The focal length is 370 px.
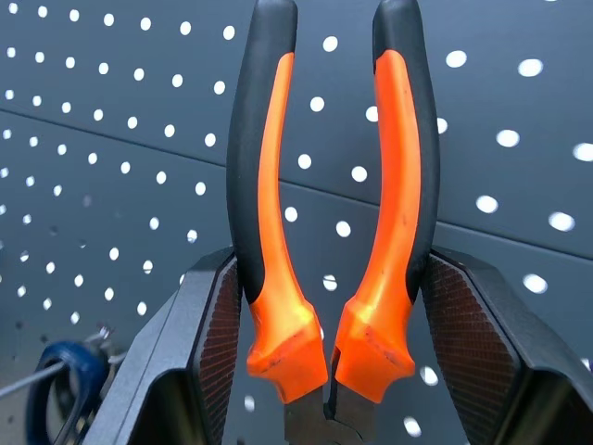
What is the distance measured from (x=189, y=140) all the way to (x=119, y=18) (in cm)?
8.0

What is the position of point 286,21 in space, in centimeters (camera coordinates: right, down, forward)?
(-0.1, -4.7, 8.5)

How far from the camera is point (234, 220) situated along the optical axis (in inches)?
3.33

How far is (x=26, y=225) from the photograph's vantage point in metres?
0.21

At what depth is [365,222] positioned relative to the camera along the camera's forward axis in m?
0.15

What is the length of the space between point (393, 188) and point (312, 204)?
70 millimetres

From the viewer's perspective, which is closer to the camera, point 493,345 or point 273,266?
point 493,345

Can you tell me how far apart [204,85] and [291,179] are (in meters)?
0.06

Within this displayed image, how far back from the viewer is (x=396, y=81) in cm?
8.4

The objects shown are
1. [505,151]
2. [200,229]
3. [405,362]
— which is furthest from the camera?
[200,229]

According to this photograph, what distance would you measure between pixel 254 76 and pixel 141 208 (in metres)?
0.12

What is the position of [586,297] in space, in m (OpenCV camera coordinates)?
(0.099, 0.025, 0.122)

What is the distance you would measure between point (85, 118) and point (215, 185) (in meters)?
0.09

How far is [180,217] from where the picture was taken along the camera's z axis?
0.17 meters

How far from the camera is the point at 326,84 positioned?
153mm

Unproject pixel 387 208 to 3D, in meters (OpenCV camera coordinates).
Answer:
(0.023, -0.003, 0.087)

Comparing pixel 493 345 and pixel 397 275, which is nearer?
pixel 493 345

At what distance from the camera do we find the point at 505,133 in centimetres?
13.1

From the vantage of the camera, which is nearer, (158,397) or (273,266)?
(158,397)

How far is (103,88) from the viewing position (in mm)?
189

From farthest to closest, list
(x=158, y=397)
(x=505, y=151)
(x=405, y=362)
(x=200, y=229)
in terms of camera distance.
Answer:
(x=200, y=229)
(x=505, y=151)
(x=405, y=362)
(x=158, y=397)

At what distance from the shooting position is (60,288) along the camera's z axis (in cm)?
19.7

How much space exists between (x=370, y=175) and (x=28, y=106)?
0.20m
